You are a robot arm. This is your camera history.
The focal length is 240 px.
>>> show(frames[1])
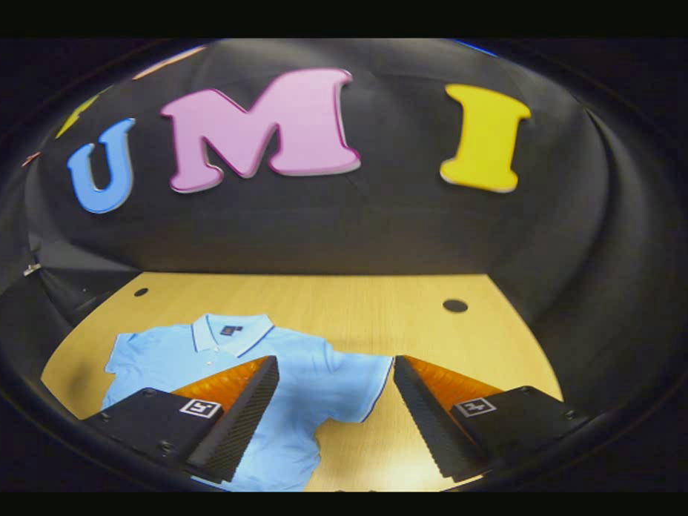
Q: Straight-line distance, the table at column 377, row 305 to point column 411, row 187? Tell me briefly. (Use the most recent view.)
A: About 11.5 inches, straight-line.
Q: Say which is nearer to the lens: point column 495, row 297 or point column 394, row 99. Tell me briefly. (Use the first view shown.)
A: Point column 394, row 99 is closer to the camera.
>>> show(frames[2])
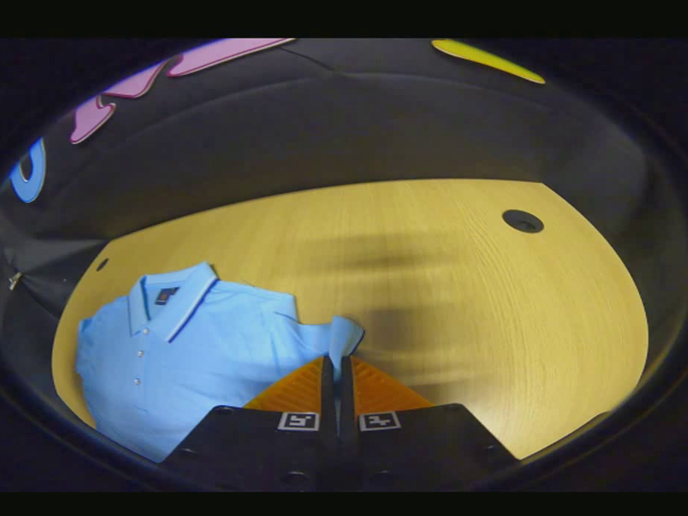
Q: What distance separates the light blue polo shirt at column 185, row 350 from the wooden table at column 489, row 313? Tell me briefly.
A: About 12.2 inches.
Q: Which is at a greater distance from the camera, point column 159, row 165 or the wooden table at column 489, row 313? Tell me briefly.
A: Point column 159, row 165 is farther.
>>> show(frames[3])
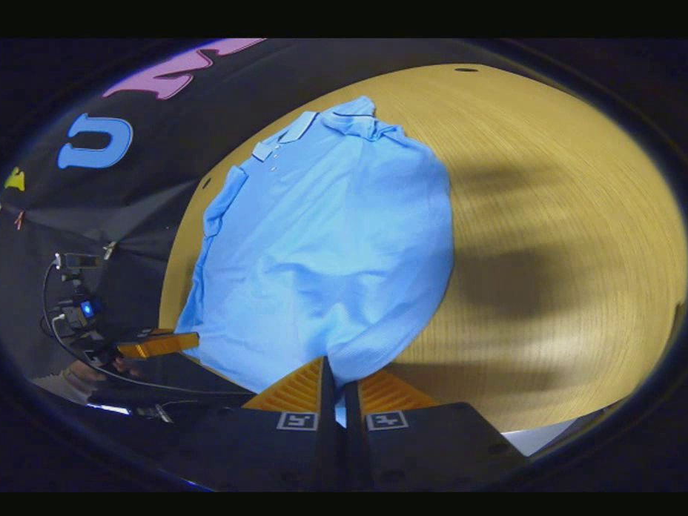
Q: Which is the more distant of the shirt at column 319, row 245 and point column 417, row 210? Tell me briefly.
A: The shirt at column 319, row 245 is the farther one.
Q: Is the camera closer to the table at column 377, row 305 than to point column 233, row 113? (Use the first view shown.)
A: No
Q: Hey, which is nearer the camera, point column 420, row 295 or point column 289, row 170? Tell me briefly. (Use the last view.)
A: Point column 420, row 295 sits closer.
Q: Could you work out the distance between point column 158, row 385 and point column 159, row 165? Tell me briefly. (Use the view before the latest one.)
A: About 15.1 inches, straight-line.
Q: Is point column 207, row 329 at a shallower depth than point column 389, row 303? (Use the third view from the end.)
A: Yes
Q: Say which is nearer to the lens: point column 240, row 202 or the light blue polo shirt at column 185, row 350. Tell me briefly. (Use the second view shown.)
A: That's the light blue polo shirt at column 185, row 350.
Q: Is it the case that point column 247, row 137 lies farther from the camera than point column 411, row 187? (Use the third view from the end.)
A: No
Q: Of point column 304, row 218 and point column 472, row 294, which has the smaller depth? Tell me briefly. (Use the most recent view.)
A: Going with point column 472, row 294.
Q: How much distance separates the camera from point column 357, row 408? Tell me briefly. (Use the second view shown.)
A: 3.1 inches.
